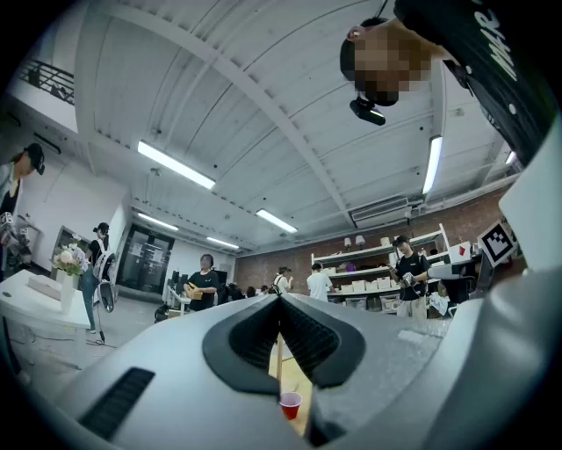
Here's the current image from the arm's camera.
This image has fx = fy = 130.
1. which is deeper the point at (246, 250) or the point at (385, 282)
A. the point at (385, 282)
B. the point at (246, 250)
B
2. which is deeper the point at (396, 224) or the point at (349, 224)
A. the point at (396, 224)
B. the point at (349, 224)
B
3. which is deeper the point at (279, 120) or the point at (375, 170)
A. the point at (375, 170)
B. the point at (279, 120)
A
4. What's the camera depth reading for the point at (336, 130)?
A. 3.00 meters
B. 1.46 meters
B
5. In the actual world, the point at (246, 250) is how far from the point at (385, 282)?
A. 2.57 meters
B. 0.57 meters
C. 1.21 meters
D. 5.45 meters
D
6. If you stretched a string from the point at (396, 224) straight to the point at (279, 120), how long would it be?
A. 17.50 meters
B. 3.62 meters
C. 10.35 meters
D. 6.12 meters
B
